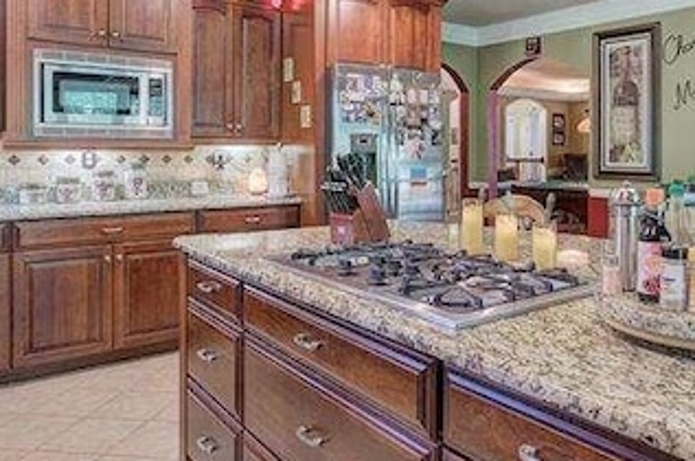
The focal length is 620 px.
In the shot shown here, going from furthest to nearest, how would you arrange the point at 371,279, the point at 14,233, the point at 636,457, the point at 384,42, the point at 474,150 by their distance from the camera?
the point at 474,150 → the point at 384,42 → the point at 14,233 → the point at 371,279 → the point at 636,457

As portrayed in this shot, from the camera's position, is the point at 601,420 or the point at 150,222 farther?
the point at 150,222

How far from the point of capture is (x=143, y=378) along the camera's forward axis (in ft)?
12.3

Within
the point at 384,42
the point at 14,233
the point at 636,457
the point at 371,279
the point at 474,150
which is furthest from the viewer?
the point at 474,150

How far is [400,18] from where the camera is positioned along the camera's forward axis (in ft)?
14.7

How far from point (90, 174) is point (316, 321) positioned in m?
3.18

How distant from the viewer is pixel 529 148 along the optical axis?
12073mm

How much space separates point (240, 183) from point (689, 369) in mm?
4163

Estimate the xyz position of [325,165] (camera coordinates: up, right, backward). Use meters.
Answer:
(0.45, -0.13, -4.26)

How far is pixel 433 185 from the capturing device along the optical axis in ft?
15.0

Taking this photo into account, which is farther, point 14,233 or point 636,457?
point 14,233

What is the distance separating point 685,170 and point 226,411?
3.67 m

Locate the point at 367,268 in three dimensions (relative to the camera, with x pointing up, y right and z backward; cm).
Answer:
(-10, 7, -179)

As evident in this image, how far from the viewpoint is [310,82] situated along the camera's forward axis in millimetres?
4287

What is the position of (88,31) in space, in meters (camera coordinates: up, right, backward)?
(1.16, -1.46, -3.73)

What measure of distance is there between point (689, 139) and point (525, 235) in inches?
103

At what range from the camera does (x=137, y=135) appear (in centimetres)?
396

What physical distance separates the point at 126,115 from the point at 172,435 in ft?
6.22

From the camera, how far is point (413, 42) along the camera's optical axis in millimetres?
4574

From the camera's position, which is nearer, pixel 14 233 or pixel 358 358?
pixel 358 358

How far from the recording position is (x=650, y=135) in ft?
14.6

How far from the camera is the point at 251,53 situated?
4.56 metres

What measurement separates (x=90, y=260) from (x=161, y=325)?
581 mm
